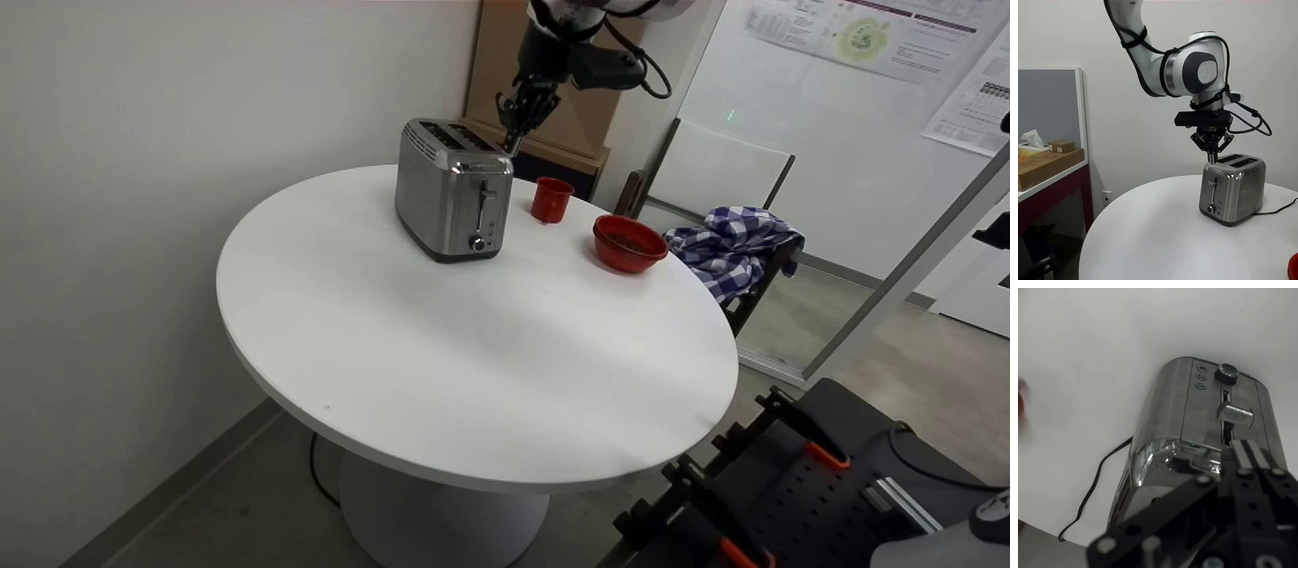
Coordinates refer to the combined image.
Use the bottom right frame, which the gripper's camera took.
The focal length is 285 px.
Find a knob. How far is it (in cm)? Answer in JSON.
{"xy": [1227, 374], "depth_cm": 31.1}
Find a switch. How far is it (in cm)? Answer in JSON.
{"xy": [1236, 415], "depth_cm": 25.3}
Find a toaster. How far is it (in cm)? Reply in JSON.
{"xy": [1198, 423], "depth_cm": 24.7}
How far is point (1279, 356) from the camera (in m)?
0.352
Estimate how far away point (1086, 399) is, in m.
0.404
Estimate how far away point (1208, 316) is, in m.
0.334
